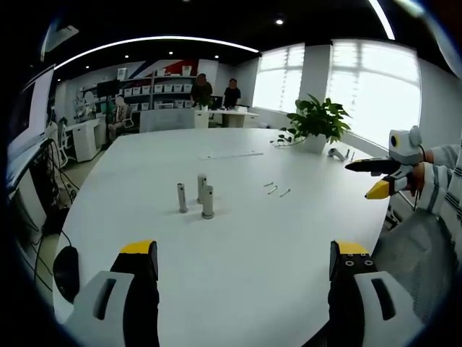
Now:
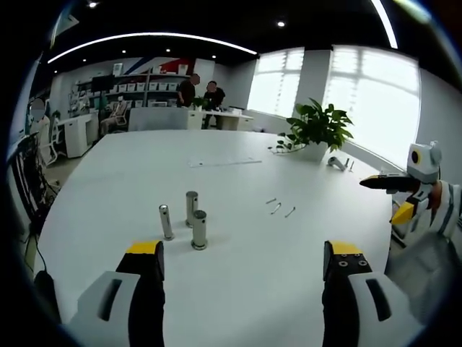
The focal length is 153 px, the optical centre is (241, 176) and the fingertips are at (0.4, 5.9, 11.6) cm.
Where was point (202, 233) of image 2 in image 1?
[209, 204]
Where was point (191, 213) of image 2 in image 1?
[201, 190]
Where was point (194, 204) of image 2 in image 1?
[204, 183]
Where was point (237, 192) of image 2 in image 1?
[240, 178]
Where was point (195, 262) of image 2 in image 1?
[204, 228]
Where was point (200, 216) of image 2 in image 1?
[208, 189]
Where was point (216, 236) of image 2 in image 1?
[222, 210]
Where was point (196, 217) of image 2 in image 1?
[205, 189]
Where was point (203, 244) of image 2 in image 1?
[210, 214]
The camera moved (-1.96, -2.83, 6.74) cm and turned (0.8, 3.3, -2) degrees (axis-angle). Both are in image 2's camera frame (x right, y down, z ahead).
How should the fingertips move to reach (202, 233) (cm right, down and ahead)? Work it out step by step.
Same point in image 1: (209, 204)
Lens distortion: too large to triangulate
Estimated depth ≈ 19.9 cm
Right of the camera ≈ -5.5 cm
Down from the camera ≈ 8.0 cm
From the fingertips = (right, down, depth) − fingertips = (-5.5, 8.0, 19.9) − (0.4, 5.9, 11.6) = (-5.9, 2.1, 8.3) cm
Between the fingers? no
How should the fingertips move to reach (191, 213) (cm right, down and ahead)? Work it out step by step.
Same point in image 1: (201, 190)
Lens distortion: too large to triangulate
Estimated depth ≈ 23.6 cm
Right of the camera ≈ -8.1 cm
Down from the camera ≈ 6.1 cm
From the fingertips = (right, down, depth) − fingertips = (-8.1, 6.1, 23.6) − (0.4, 5.9, 11.6) = (-8.5, 0.2, 12.0) cm
Between the fingers? no
